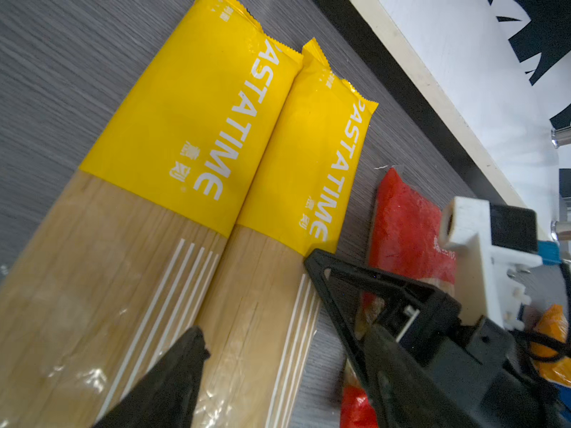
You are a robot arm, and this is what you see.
Question: Turn the image a quarter turn counterclockwise. Which of the red spaghetti pack near (406, 251) or the yellow PASTATIME pack near (182, 141) would then be further right?
Answer: the red spaghetti pack

Question: If a tool sweeps the yellow PASTATIME pack near (182, 141) leftward in the camera image, does the yellow PASTATIME pack near (182, 141) get closer to the red spaghetti pack near (406, 251)?
Answer: no

Question: Scanning this photo from bottom to top, which do you reach first, the red spaghetti pack near (406, 251) or the yellow PASTATIME pack near (182, 141)?
Answer: the red spaghetti pack

Question: If the camera were focused on the red spaghetti pack near (406, 251), would switching to the yellow PASTATIME pack near (182, 141) mean focusing nearer?
Answer: yes

Question: If the red spaghetti pack near (406, 251) is handed over to where the yellow PASTATIME pack near (182, 141) sits, which way does it travel in the image, right or left?
Answer: left

